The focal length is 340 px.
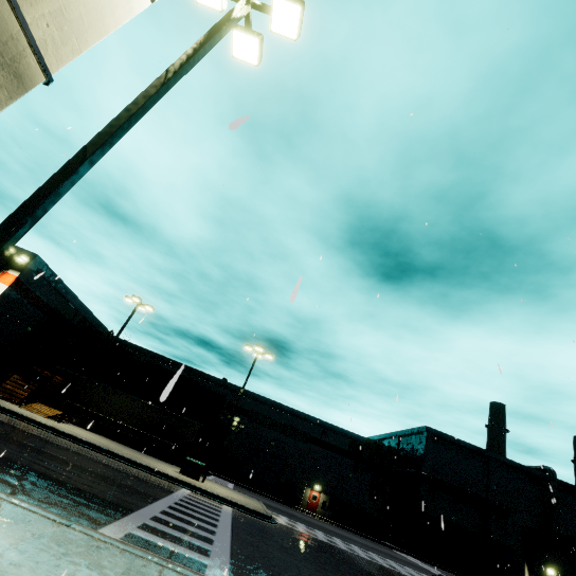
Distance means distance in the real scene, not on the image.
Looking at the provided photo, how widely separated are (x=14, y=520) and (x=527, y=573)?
1214 inches

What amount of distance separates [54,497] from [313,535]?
19.1m

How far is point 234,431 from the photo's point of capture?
47.0 meters

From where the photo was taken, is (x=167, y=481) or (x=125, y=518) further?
(x=167, y=481)

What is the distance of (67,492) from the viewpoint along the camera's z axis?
29.5 feet

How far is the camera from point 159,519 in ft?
33.1

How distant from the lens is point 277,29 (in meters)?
7.34

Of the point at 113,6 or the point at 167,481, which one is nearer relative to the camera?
the point at 113,6

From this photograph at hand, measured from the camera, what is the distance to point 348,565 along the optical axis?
15485 millimetres

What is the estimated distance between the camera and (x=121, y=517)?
8760mm

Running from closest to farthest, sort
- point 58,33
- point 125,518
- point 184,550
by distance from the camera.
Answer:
1. point 58,33
2. point 184,550
3. point 125,518

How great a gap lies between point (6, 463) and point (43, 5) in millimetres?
10746

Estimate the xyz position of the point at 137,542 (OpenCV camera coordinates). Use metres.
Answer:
(-3.11, 5.29, 7.36)

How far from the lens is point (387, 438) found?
64089 millimetres

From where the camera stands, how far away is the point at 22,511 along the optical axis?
18.6 ft

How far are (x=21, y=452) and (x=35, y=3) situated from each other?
1289 centimetres

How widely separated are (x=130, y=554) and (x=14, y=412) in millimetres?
19542

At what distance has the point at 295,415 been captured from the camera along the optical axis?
48.9 m

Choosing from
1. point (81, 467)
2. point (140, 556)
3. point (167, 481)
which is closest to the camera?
point (140, 556)

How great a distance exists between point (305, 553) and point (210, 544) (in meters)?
6.75

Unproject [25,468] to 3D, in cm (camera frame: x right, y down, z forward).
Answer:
(-715, 494, 978)

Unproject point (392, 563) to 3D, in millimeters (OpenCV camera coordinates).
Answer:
(7451, 19410, 24168)

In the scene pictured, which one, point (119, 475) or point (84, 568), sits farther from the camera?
point (119, 475)
